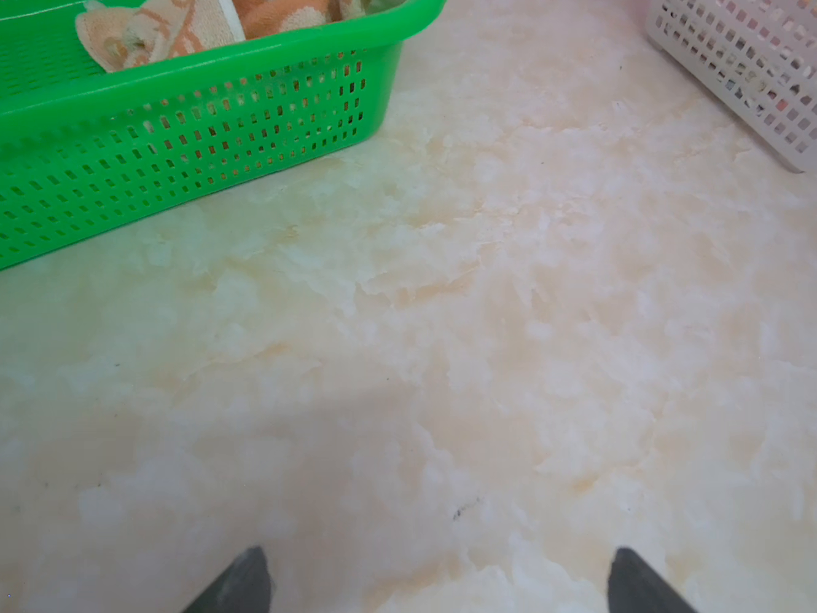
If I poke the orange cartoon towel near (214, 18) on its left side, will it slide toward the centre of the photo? yes
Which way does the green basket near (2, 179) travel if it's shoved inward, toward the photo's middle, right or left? right
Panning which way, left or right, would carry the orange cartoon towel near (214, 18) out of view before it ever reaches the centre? right
